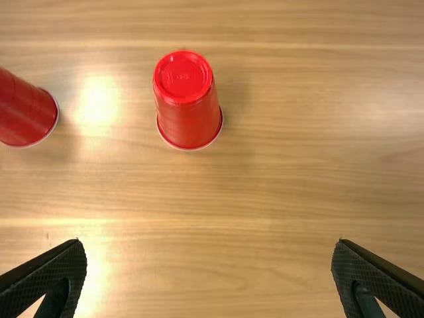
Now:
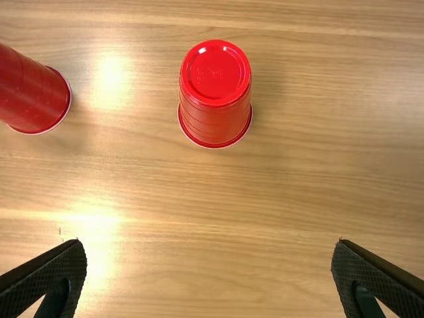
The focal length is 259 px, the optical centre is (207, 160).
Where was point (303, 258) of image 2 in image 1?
[279, 245]
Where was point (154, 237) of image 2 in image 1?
[139, 235]
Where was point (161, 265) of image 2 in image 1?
[146, 261]
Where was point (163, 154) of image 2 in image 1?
[145, 158]
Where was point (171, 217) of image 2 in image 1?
[153, 215]
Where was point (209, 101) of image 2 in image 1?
[179, 100]
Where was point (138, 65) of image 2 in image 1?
[119, 82]
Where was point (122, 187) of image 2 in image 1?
[107, 190]
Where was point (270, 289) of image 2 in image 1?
[250, 276]
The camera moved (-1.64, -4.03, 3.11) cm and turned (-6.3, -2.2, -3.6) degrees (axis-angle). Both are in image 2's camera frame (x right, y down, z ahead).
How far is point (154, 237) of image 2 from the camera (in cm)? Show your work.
Same point in image 1: (139, 235)
Lens distortion: small
With the camera's turn undone = (139, 235) rotated by (6.3, 2.2, 3.6) degrees = (148, 201)
Disparity in y = 201 − 237 = -36 px
Pixels from centre = 201 − 160 = 41 px
Depth = (focal length × move down − pixels from centre × move ahead) ÷ disparity = (259 × (-4.03) − 41 × 3.11) ÷ (-36) = (-1043.77 − 127.51) ÷ (-36) = -1171.28 ÷ (-36) = 32.5 cm
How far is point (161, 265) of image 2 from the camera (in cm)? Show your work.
Same point in image 1: (146, 261)
Lens distortion: small
With the camera's turn undone = (146, 261) rotated by (6.3, 2.2, 3.6) degrees = (153, 225)
Disparity in y = 225 − 265 = -40 px
Pixels from centre = 225 − 160 = 65 px
Depth = (focal length × move down − pixels from centre × move ahead) ÷ disparity = (259 × (-4.03) − 65 × 3.11) ÷ (-40) = (-1043.77 − 202.15) ÷ (-40) = -1245.92 ÷ (-40) = 31.1 cm
